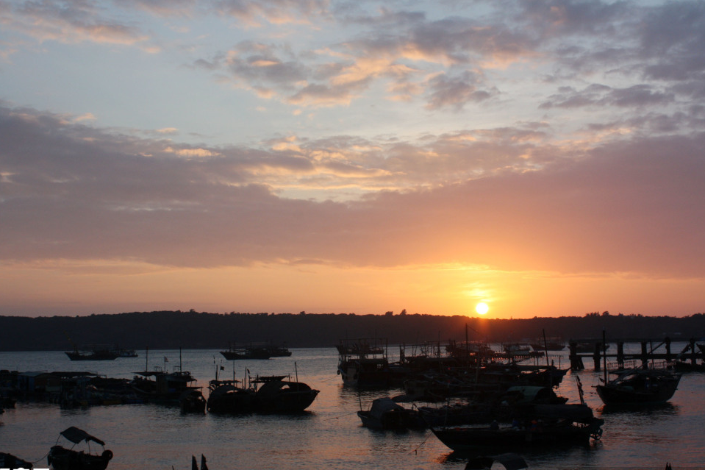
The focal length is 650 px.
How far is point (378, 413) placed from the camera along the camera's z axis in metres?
52.5

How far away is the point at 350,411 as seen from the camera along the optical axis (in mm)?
66463

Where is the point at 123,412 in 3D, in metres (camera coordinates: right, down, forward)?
(-24.35, 18.92, 68.77)

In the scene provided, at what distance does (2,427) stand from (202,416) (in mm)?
17591

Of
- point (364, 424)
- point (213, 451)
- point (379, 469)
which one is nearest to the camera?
point (379, 469)

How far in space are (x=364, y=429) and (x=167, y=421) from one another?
20370mm

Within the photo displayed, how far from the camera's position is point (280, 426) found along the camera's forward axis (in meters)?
57.4

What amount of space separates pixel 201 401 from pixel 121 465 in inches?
1062

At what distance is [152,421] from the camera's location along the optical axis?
61.7m

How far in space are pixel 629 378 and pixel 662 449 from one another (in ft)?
101

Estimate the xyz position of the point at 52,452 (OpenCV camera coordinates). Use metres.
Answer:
(-17.42, 12.66, 37.64)

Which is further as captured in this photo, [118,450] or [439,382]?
[439,382]

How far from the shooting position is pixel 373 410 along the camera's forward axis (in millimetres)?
53379

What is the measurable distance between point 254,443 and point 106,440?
12.4 meters

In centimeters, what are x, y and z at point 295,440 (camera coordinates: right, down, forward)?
(-441, 1579, 4972)

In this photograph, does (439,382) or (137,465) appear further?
(439,382)

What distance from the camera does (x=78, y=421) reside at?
62662 millimetres

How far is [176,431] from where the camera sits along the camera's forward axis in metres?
55.0

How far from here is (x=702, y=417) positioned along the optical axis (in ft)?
185

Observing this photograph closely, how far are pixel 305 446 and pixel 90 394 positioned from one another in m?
41.6

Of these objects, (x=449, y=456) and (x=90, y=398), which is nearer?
(x=449, y=456)

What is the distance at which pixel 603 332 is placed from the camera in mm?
76284

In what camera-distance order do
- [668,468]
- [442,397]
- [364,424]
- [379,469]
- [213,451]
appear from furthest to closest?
[442,397], [364,424], [213,451], [379,469], [668,468]
